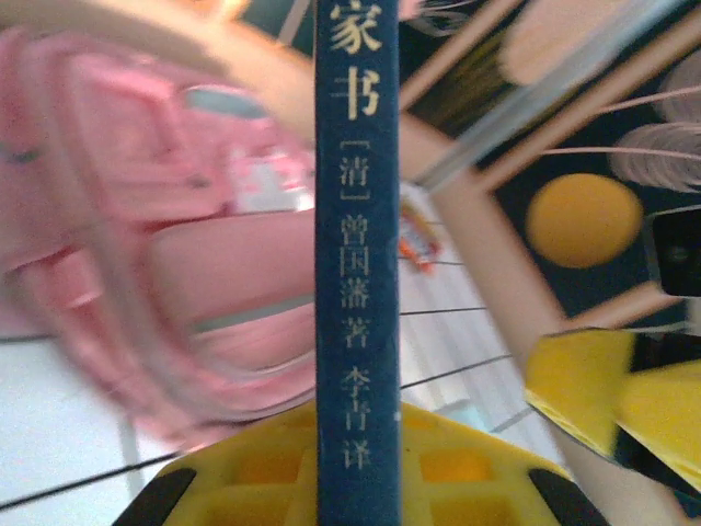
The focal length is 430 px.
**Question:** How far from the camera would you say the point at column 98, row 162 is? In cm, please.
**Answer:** 32.7

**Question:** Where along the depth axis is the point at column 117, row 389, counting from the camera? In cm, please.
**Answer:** 29.8

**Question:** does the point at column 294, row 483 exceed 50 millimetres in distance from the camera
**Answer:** Yes

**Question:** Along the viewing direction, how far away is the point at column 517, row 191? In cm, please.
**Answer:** 88.5

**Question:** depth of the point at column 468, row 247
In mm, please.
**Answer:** 938

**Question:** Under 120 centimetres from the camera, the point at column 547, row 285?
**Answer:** Yes

